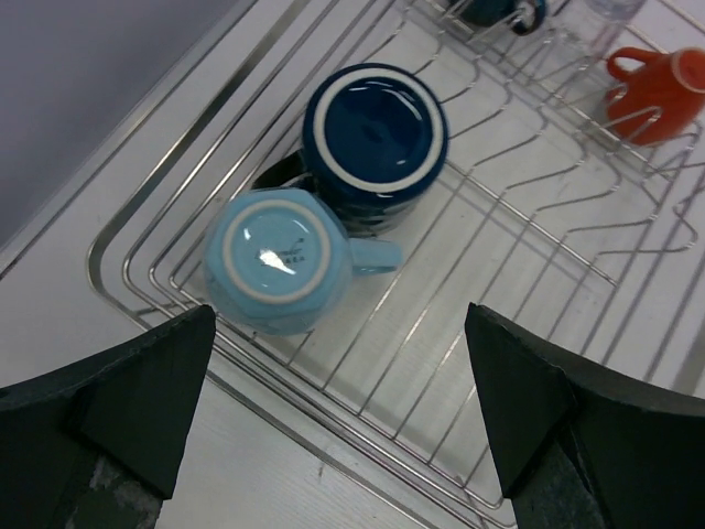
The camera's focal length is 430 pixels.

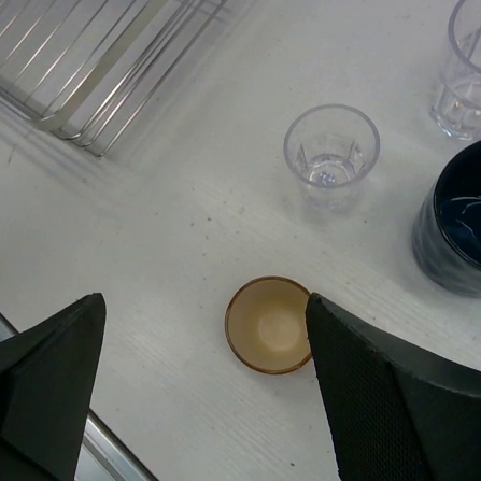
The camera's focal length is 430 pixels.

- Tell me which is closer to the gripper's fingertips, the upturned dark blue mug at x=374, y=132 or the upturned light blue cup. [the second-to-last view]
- the upturned light blue cup
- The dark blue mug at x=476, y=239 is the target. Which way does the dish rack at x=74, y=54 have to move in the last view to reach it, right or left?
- right
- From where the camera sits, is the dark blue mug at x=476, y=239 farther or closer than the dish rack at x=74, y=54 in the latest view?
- closer
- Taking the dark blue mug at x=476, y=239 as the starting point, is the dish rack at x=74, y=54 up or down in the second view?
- up
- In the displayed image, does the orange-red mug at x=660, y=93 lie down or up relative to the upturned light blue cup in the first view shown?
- up
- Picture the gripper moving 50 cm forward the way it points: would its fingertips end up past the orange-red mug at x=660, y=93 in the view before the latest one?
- yes
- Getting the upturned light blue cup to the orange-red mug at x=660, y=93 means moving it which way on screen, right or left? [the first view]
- right
